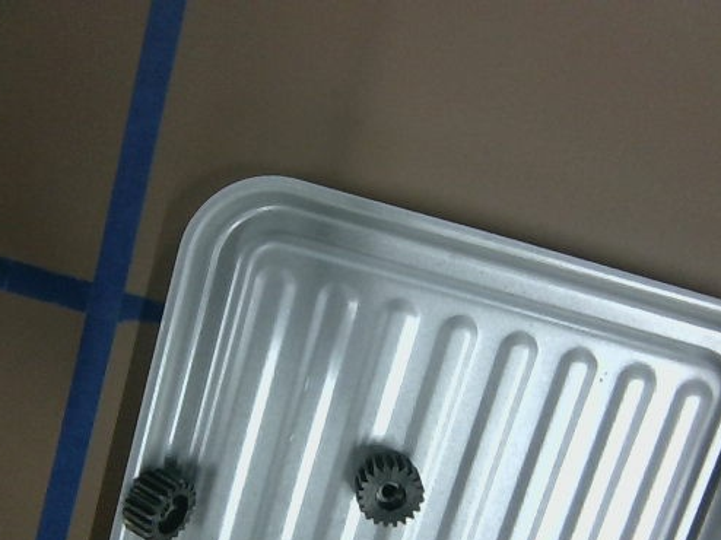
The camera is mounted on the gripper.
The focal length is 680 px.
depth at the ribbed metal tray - 0.221 meters.
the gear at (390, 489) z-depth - 0.219 meters.
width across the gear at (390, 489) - 0.020 meters.
